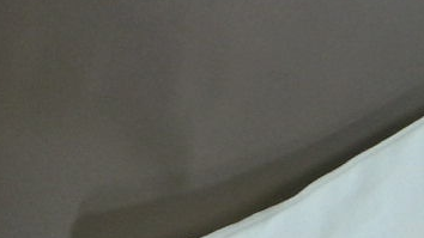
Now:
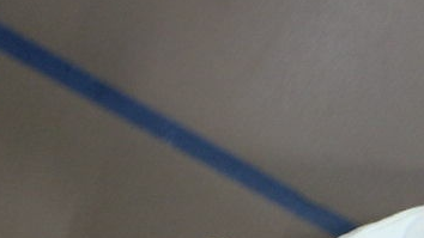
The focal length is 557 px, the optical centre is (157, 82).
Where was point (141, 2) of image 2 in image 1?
out of view
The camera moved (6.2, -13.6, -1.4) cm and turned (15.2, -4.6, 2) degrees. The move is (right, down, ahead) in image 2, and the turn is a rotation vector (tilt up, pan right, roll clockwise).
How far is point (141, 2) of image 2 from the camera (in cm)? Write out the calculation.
Same point in image 1: out of view, so can't triangulate
Depth by eye ~ 25.2 cm
